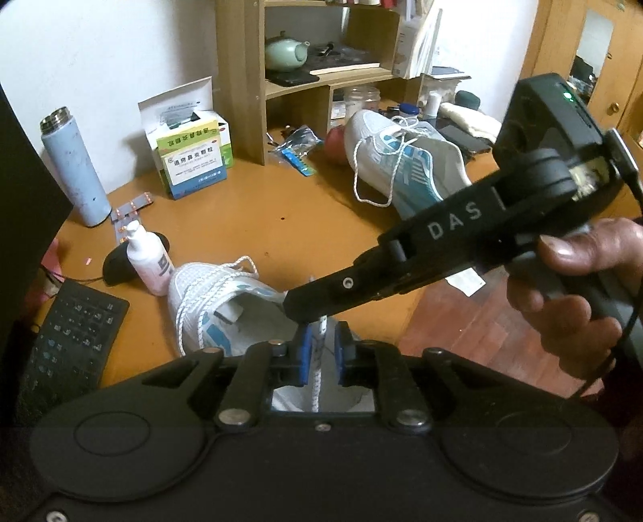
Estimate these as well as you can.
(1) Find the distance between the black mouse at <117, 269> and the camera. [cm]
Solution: approx. 34.1 centimeters
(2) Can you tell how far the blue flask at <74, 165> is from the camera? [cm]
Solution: approx. 32.0 centimeters
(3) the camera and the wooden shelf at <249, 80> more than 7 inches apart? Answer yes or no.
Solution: yes
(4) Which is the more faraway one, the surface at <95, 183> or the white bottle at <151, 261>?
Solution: the surface at <95, 183>
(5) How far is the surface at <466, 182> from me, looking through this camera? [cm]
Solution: approx. 38.5 centimeters
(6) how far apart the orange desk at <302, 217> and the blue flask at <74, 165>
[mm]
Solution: approx. 375 millimeters
